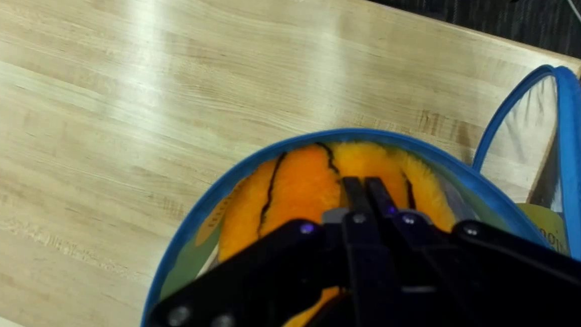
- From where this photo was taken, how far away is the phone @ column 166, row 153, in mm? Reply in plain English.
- No phone in view, so I can't say.
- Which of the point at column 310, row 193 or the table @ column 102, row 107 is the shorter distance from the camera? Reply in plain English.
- Looks like the point at column 310, row 193.
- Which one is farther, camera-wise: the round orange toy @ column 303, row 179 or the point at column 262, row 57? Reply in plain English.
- It would be the point at column 262, row 57.
